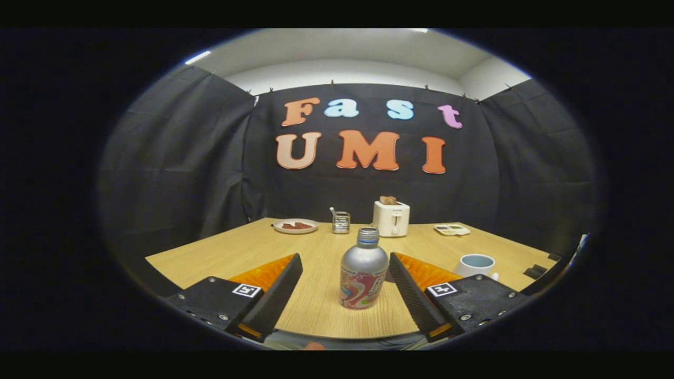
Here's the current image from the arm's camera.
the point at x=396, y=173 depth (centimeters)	82.3
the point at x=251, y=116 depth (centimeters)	92.0
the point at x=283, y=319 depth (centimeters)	18.0
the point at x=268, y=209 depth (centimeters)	93.5
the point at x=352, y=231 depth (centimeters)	67.0
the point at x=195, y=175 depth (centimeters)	63.9
